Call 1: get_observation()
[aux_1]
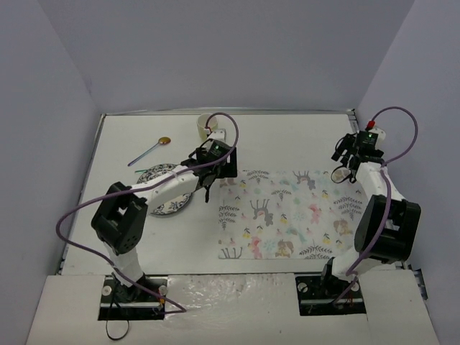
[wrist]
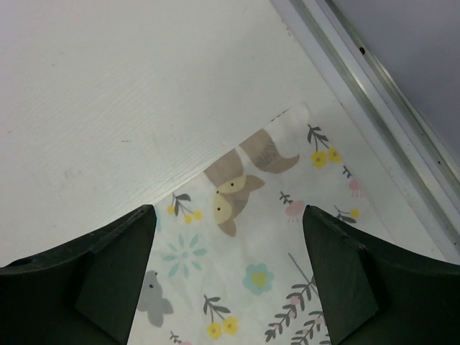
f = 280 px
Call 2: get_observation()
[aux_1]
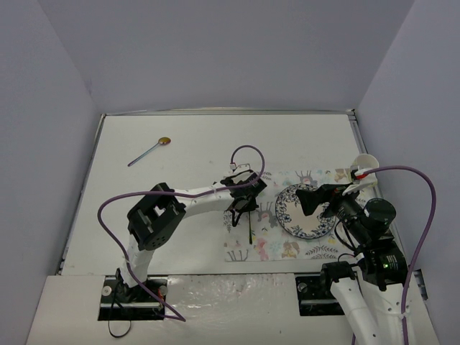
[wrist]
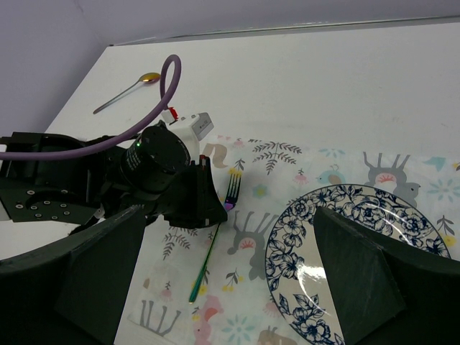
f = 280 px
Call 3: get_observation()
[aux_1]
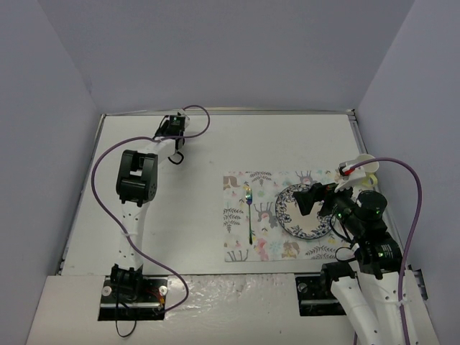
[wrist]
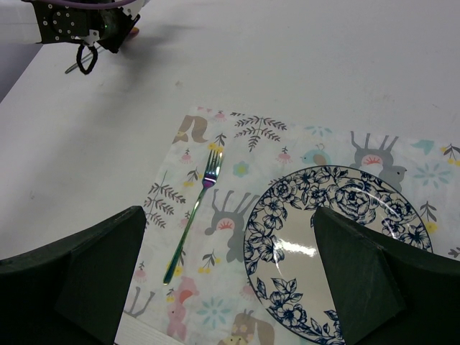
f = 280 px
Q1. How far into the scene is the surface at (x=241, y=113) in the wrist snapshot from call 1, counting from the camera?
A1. The z-distance from the camera to the surface at (x=241, y=113) in the wrist snapshot from call 1 is 0.245 m.

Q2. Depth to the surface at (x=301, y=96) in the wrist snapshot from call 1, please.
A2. By my estimate, the surface at (x=301, y=96) in the wrist snapshot from call 1 is 0.239 m from the camera.

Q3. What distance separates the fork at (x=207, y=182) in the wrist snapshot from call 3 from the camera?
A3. The z-distance from the camera to the fork at (x=207, y=182) in the wrist snapshot from call 3 is 0.445 m.

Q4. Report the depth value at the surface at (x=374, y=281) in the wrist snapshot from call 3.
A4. The image puts the surface at (x=374, y=281) in the wrist snapshot from call 3 at a depth of 0.084 m.

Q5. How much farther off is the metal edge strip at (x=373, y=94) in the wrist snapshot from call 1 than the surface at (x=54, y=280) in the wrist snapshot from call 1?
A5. Depth-wise, the metal edge strip at (x=373, y=94) in the wrist snapshot from call 1 exceeds the surface at (x=54, y=280) in the wrist snapshot from call 1 by 0.172 m.

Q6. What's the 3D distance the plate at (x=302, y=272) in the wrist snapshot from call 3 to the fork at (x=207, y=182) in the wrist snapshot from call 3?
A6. From the plate at (x=302, y=272) in the wrist snapshot from call 3 to the fork at (x=207, y=182) in the wrist snapshot from call 3 it is 0.189 m.

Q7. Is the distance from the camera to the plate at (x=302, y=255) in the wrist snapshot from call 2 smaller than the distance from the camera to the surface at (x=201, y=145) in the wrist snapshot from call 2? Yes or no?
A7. yes

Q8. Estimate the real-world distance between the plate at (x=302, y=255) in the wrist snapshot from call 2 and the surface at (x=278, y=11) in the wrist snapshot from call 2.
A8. The distance separating the plate at (x=302, y=255) in the wrist snapshot from call 2 and the surface at (x=278, y=11) in the wrist snapshot from call 2 is roughly 0.571 m.

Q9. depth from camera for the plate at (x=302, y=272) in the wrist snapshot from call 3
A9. The estimated depth of the plate at (x=302, y=272) in the wrist snapshot from call 3 from the camera is 0.350 m.

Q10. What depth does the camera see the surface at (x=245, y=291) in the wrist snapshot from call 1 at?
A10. The distance from the camera to the surface at (x=245, y=291) in the wrist snapshot from call 1 is 0.244 m.

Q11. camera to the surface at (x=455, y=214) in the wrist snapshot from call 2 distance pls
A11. The distance from the camera to the surface at (x=455, y=214) in the wrist snapshot from call 2 is 0.354 m.

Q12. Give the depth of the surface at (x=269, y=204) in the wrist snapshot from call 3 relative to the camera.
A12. Along the camera's viewing axis, the surface at (x=269, y=204) in the wrist snapshot from call 3 is 0.391 m out.

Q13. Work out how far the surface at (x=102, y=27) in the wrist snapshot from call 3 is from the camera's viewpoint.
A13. Seen from the camera, the surface at (x=102, y=27) in the wrist snapshot from call 3 lies at a depth of 0.502 m.

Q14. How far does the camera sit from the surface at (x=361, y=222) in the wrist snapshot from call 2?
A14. Along the camera's viewing axis, the surface at (x=361, y=222) in the wrist snapshot from call 2 is 0.383 m out.

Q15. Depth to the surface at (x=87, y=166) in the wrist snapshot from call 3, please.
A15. The estimated depth of the surface at (x=87, y=166) in the wrist snapshot from call 3 from the camera is 0.532 m.

